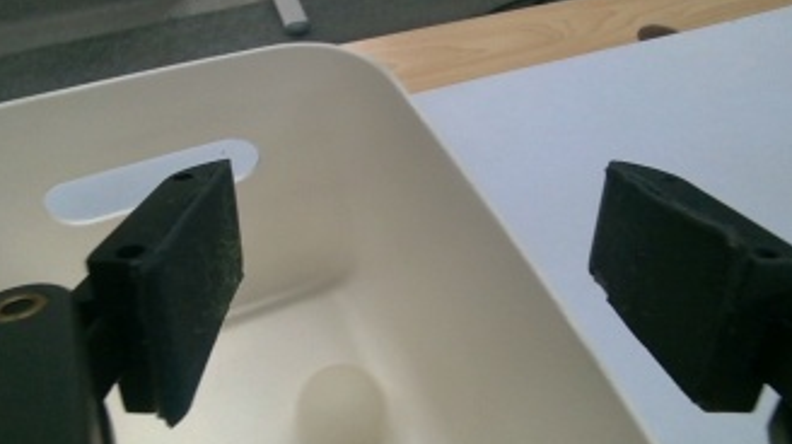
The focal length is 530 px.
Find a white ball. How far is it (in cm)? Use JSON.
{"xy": [339, 409], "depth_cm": 26.0}
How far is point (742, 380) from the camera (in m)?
0.09
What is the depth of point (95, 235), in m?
0.22
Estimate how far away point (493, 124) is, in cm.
38.6
